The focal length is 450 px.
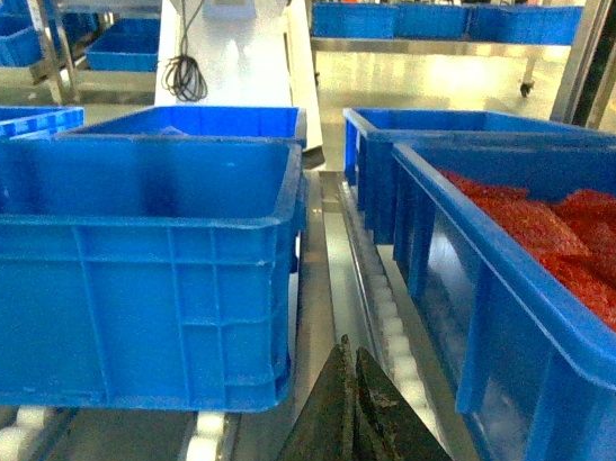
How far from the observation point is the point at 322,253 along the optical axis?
612 mm

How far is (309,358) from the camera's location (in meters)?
0.40

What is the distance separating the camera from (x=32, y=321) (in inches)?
12.66

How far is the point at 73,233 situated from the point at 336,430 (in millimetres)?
272

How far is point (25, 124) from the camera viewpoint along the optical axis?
833mm

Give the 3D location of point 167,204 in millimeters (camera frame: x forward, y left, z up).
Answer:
(637, 199, 37)

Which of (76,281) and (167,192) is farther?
(167,192)

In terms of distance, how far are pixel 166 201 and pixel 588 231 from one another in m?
0.53

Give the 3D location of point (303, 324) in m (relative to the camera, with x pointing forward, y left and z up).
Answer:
(0.455, 0.005, -0.096)

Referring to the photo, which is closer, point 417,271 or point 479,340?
point 479,340

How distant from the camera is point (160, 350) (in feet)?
1.08

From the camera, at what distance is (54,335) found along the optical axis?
0.33m

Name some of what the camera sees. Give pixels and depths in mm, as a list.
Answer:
- box [113,264]: 302 mm
- blue crate [539,310]: 214 mm

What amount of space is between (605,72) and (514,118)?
0.17 m

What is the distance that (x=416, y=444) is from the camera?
0.07 metres

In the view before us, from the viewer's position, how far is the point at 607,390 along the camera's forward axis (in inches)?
7.32

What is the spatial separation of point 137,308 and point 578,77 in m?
0.88

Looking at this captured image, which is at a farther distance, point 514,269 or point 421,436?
point 514,269
